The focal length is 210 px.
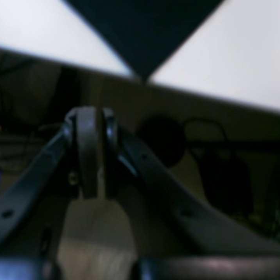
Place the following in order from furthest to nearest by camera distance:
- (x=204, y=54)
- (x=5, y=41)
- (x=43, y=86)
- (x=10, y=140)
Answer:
(x=43, y=86), (x=10, y=140), (x=204, y=54), (x=5, y=41)

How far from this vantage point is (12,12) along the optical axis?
0.181 m

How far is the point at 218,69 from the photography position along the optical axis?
0.226 meters

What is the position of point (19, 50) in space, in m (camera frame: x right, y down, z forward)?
(-0.115, -0.086, 0.186)

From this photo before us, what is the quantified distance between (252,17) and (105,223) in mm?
895

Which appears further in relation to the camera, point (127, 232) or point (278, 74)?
point (127, 232)

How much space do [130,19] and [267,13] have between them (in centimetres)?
13.7

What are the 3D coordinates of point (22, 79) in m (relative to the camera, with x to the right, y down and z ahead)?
(-0.494, -0.254, 0.819)

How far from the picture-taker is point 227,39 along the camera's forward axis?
9.01 inches

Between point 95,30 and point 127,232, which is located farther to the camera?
point 127,232

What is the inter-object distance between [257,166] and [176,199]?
42.62 inches

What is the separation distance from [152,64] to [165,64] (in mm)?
13

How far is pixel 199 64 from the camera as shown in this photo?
222 mm

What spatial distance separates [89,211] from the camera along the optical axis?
0.917 meters

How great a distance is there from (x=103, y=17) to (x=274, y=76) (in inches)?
6.98

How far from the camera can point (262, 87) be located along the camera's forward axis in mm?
236

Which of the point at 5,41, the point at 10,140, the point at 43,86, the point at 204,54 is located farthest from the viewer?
the point at 43,86

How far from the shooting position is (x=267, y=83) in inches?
9.35

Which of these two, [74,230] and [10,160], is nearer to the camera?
[10,160]

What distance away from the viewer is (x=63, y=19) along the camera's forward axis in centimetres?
19.2

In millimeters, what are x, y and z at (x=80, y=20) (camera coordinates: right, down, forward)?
(-57, -115, 196)

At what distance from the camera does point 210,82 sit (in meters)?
0.225

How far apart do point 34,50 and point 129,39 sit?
0.090 m
